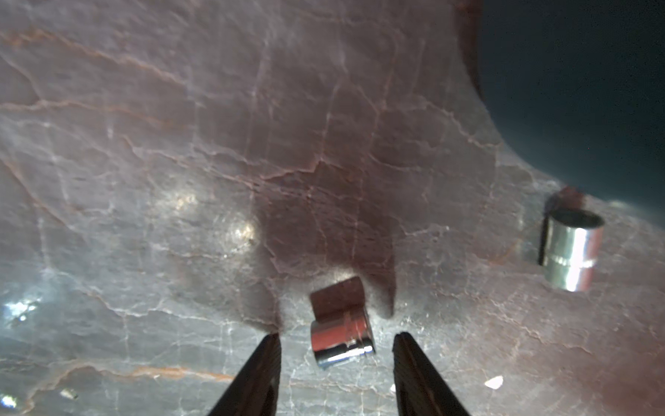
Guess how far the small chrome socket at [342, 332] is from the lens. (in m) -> The camera is 0.092 m from the small chrome socket at [342, 332].
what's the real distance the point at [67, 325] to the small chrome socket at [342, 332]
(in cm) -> Approximately 10.4 cm.
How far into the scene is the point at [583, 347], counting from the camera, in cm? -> 11.7 cm from the camera.
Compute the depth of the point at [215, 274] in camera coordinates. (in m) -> 0.092 m.
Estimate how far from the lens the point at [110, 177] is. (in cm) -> Its depth is about 7.8 cm.
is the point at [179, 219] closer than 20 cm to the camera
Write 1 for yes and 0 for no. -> 1
